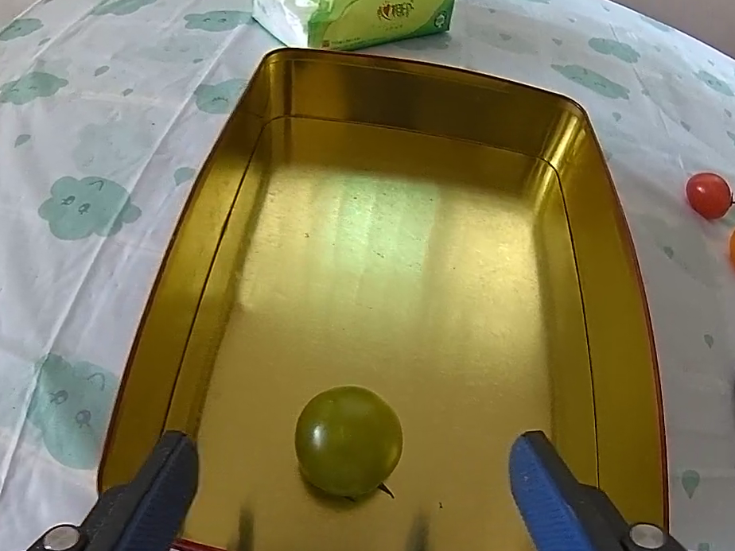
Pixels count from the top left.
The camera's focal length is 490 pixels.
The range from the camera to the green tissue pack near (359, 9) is 29.1 cm.
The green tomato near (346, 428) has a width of 3.5 cm.
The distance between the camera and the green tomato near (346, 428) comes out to 15.0 cm.
